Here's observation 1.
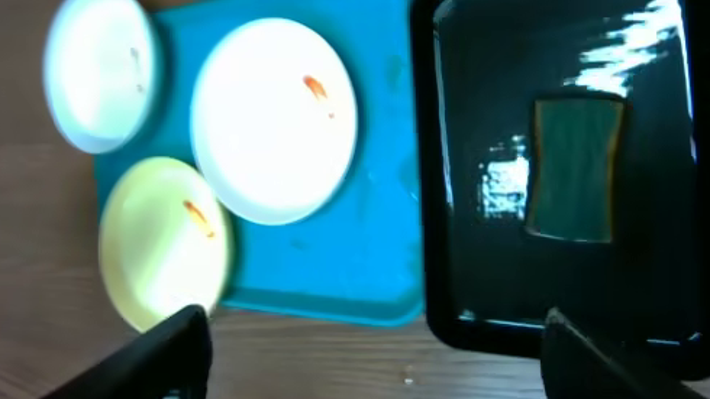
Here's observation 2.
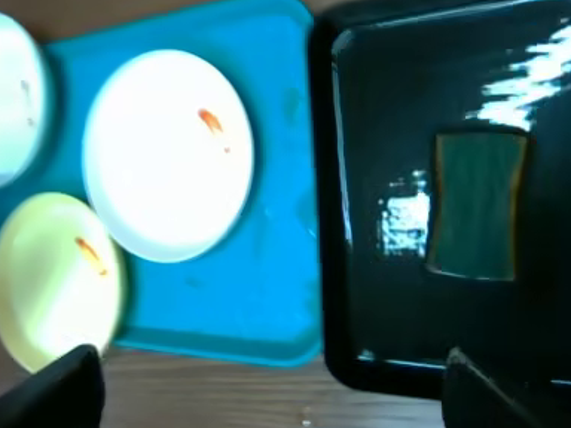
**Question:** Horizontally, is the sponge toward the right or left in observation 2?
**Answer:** Right.

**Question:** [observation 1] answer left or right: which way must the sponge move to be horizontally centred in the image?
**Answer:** Left.

